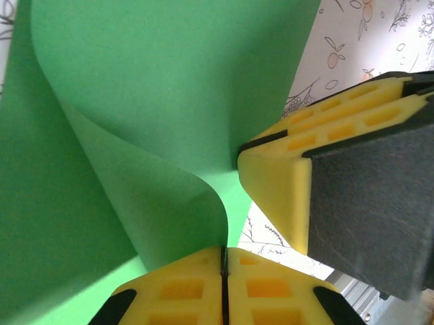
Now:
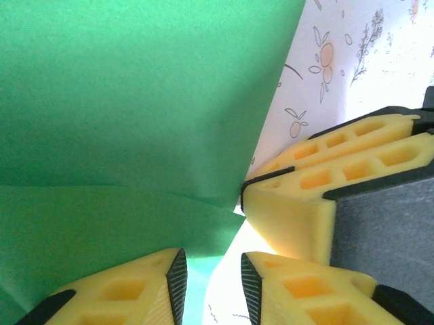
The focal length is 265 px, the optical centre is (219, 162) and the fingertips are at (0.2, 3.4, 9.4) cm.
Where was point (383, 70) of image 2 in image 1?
[424, 22]
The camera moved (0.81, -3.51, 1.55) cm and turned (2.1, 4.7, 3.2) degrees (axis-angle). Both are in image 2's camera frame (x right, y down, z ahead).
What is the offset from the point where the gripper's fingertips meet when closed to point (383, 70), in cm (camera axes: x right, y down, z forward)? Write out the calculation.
Same point in image 1: (424, 22)
Lens distortion: small
Corrected for the turn = (424, 22) rotated by (-2.1, -4.7, -3.2) degrees = (381, 32)
Parallax in y = 32 - 70 = -38 px
Pixels from centre = 32 - 162 = -130 px
Depth = (focal length * move down - pixels from centre * move ahead) / parallax = (265 * (-3.51) - (-130) * 1.55) / (-38) = (-930.15 - (-201.5)) / (-38) = -728.65 / (-38) = 19.2 cm
Right of the camera: about 12.1 cm
Down from the camera: about -6.8 cm
From the fingertips = (right, down, depth) - fingertips = (12.1, -6.8, 19.2) - (0.2, 3.4, 9.4) = (11.9, -10.2, 9.8) cm
Between the fingers? no
